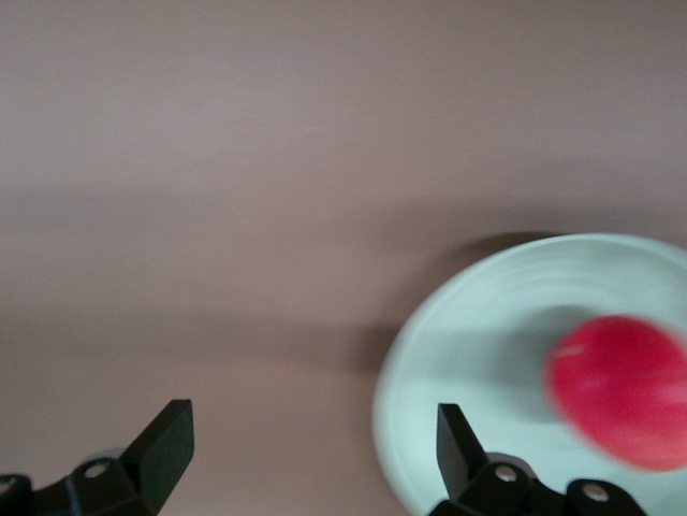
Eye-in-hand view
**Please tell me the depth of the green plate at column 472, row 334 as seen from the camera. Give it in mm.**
266 millimeters

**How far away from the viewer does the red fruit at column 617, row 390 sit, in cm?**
20.6 centimeters

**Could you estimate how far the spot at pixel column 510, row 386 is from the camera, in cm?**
27.3 centimeters

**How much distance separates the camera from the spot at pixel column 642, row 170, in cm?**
24.5 centimeters

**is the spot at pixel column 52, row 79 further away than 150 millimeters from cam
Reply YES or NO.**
YES

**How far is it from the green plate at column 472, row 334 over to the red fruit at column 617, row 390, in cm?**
8.3 centimeters

